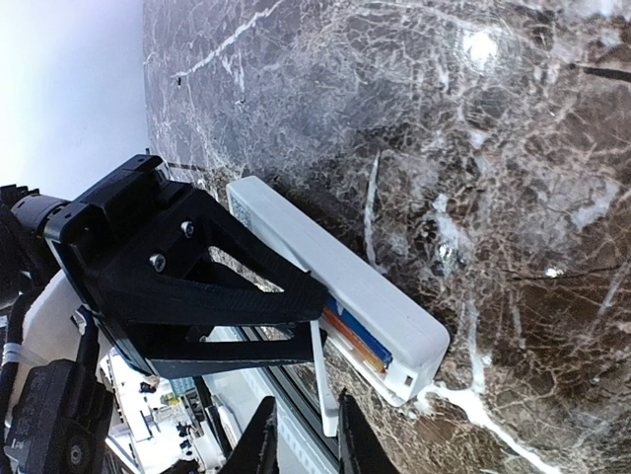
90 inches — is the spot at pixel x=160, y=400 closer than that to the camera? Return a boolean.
False

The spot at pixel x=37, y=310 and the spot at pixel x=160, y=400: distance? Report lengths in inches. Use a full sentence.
Measured point to point, the spot at pixel x=37, y=310 and the spot at pixel x=160, y=400 are 141.7 inches apart.

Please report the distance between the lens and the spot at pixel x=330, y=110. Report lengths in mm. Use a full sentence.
The spot at pixel x=330, y=110 has a depth from the camera of 135 millimeters.

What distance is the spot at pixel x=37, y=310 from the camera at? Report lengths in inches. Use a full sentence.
The range from the camera to the spot at pixel x=37, y=310 is 4.0 inches.

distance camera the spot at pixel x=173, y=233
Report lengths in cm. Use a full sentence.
The spot at pixel x=173, y=233 lies at roughly 12.7 centimeters from the camera.

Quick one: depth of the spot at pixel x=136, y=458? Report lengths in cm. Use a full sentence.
The camera sees the spot at pixel x=136, y=458 at a depth of 264.6 centimeters.

